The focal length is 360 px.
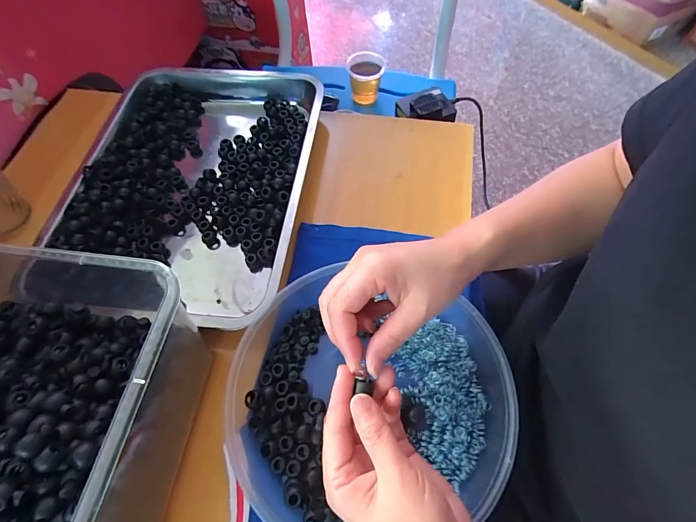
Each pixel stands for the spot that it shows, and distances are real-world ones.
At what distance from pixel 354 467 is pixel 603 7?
2.819 m

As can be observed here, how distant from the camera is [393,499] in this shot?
0.208 metres

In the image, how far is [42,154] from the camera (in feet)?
2.170

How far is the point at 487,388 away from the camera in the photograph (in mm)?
315

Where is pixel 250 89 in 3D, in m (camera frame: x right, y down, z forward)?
(-0.142, -0.251, 0.532)

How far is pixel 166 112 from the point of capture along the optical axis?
524 mm

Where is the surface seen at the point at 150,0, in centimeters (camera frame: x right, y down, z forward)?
(-61.8, -81.6, 114.2)

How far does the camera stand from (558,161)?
1.245 metres

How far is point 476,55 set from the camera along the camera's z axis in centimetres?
162.0

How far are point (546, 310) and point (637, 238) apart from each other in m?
0.161

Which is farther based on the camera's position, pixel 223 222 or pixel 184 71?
pixel 184 71

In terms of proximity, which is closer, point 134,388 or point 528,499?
point 134,388

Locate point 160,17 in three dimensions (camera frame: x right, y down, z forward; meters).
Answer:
(-0.598, -0.779, 1.165)

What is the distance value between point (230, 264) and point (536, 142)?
124.3 centimetres

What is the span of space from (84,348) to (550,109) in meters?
1.642

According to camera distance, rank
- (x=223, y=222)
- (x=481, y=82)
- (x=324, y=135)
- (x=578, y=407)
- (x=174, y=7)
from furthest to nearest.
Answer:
(x=481, y=82) → (x=174, y=7) → (x=324, y=135) → (x=223, y=222) → (x=578, y=407)

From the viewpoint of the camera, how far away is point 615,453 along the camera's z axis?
190 millimetres

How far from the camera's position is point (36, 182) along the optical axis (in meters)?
0.683

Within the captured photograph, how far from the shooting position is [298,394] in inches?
12.16

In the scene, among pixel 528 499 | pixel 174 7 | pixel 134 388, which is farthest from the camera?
pixel 174 7

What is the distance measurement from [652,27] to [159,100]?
258.7cm

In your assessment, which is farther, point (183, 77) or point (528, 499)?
point (183, 77)

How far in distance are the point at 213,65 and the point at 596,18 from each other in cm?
214.9
